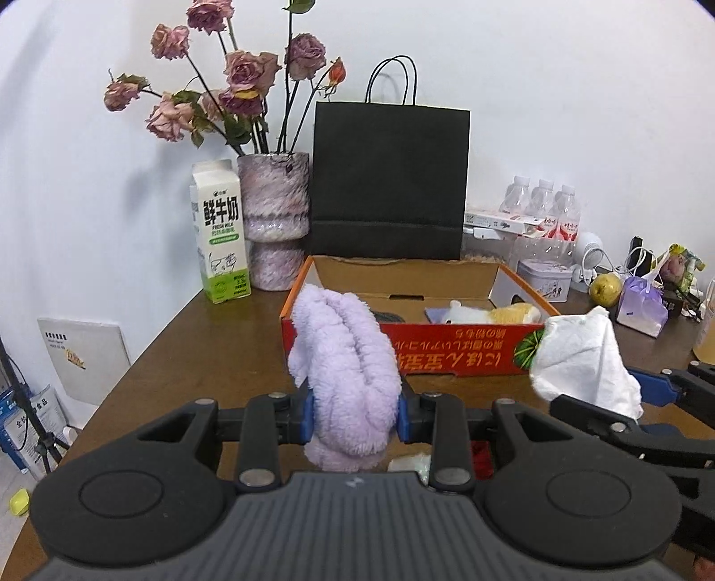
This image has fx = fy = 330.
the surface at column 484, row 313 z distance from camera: 0.382m.
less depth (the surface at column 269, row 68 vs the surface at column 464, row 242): The surface at column 269, row 68.
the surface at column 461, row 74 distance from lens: 0.530m.
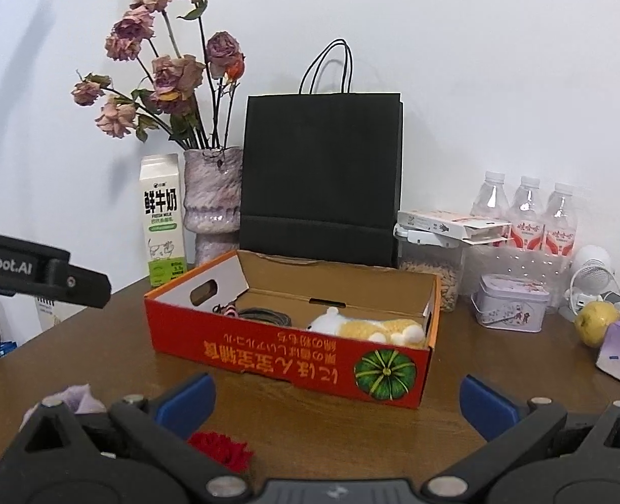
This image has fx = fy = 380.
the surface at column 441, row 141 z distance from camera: 0.600m.
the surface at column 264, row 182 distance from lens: 0.601m.
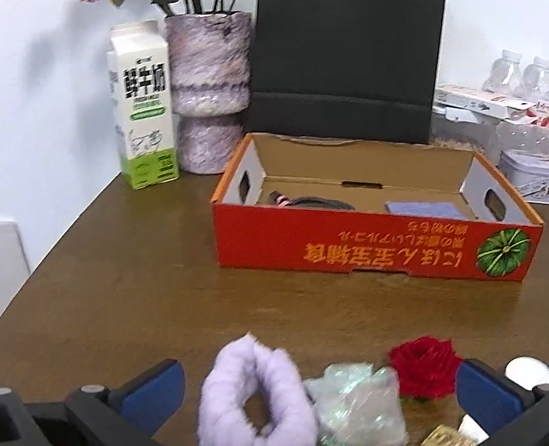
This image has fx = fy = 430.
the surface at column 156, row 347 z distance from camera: 0.326m.
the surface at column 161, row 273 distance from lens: 0.416m.
